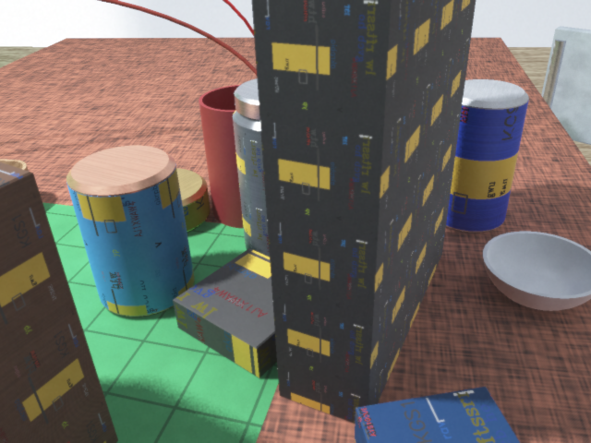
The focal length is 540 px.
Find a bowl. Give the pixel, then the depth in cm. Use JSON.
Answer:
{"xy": [543, 269], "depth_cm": 42.6}

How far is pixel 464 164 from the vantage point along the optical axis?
450 mm

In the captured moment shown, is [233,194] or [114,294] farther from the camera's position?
[233,194]

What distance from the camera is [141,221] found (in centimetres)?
35.8

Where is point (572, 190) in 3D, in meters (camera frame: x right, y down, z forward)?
(0.279, -0.031, 0.545)

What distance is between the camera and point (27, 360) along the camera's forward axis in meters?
0.24

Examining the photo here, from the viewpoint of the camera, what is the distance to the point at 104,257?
1.217 feet

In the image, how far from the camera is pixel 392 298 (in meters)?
0.30

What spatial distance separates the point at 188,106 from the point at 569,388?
0.64 m

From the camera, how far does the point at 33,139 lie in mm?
711

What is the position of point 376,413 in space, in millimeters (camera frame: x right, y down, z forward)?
(43, 103, 287)

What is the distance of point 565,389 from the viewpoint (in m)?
0.33

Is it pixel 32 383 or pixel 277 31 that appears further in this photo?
pixel 32 383

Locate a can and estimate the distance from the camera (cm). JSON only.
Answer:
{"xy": [133, 228], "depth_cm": 35.8}

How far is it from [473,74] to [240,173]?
61.2 cm

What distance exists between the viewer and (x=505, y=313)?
39.3 cm

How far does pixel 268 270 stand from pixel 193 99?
1.660 ft

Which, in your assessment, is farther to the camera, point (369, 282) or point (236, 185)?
point (236, 185)

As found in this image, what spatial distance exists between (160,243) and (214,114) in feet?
0.43

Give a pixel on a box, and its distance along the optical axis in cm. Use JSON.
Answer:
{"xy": [234, 312], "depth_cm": 36.1}
